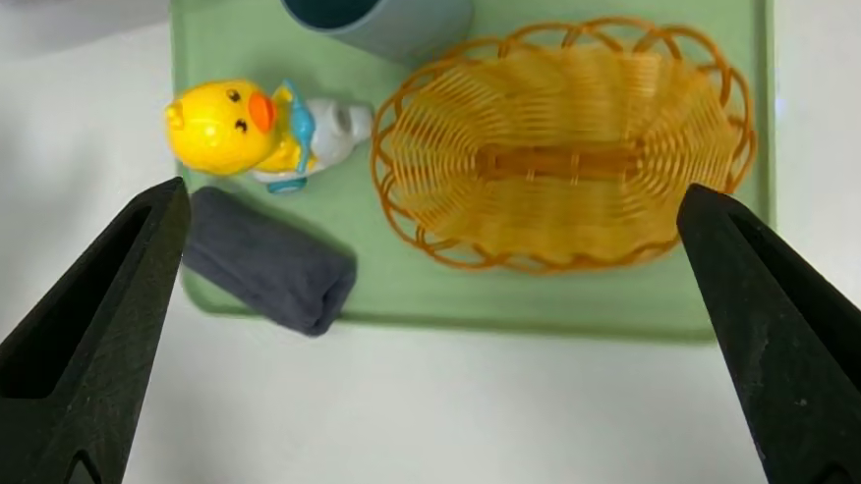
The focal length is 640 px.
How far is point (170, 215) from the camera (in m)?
0.109
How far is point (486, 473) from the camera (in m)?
0.378
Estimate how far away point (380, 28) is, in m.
0.300
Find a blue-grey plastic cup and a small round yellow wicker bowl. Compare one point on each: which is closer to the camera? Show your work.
Blue-grey plastic cup: at (395, 5), depth ≈ 29.2 cm
Small round yellow wicker bowl: at (548, 135), depth ≈ 33.7 cm
Comparison: 29.2 < 33.7
Answer: blue-grey plastic cup
